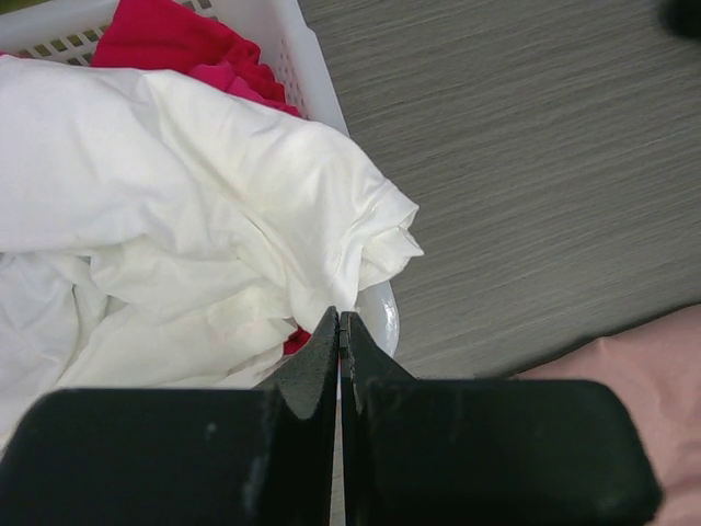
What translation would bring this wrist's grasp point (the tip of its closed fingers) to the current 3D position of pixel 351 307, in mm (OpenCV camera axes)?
(3, 2, 60)

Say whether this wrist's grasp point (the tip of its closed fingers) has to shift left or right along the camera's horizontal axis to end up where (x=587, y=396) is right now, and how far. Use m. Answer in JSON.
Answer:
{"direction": "right", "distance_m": 0.022}

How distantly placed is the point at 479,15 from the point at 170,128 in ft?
0.919

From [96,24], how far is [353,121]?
182mm

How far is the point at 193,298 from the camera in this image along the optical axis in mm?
217

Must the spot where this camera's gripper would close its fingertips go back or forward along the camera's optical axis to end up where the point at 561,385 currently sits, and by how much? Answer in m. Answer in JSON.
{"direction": "back", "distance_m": 0.114}

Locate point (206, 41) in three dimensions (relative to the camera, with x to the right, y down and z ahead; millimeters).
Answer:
(-91, -140, 266)

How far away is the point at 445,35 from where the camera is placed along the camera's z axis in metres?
0.355

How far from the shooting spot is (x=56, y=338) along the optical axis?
22.1 cm

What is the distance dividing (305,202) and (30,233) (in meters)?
0.118

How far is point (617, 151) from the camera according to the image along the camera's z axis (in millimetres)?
344

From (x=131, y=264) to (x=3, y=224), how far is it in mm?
51

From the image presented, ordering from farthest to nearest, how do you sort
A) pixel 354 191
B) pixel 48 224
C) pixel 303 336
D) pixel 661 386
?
1. pixel 661 386
2. pixel 303 336
3. pixel 354 191
4. pixel 48 224

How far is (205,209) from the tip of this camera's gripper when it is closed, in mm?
98

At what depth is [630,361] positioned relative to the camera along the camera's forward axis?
308mm

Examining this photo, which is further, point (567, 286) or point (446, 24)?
point (446, 24)

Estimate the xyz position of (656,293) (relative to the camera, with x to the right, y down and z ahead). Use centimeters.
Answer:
(23.9, 2.2, 33.3)

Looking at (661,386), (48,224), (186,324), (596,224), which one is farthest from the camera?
(596,224)

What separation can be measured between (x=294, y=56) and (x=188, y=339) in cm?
17.2

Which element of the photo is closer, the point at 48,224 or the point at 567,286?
the point at 48,224

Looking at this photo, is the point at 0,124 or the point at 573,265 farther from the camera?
the point at 573,265

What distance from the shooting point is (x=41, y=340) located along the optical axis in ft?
0.719

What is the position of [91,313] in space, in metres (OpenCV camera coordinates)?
(-0.141, 0.026, 0.231)

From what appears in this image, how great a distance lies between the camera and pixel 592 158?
344mm

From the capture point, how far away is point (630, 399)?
304 mm

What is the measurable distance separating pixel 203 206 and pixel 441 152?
21.0cm

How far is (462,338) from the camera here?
0.330 metres
